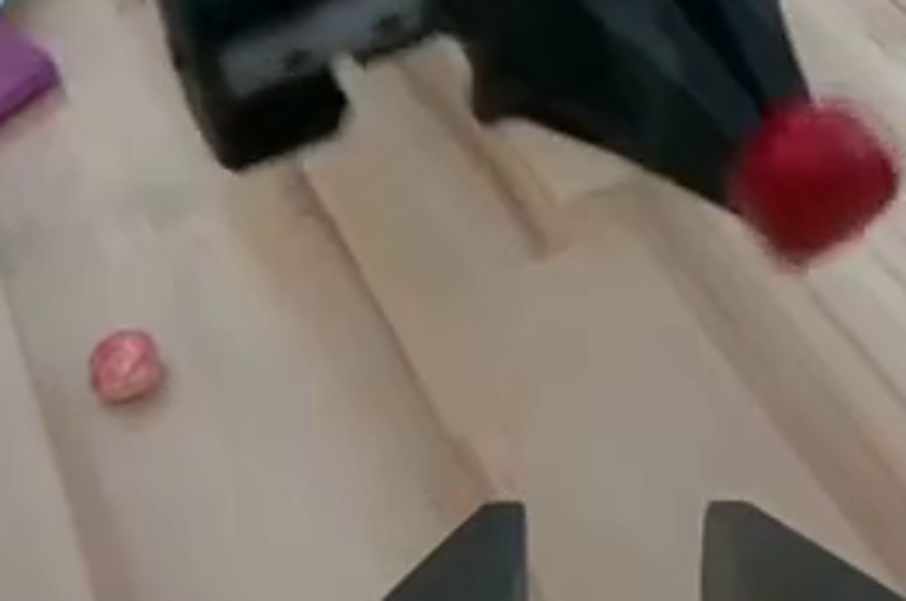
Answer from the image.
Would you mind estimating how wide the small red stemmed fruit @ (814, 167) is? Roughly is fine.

It measures about 0.03 meters.

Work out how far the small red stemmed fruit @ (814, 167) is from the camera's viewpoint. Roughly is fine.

0.21 meters.

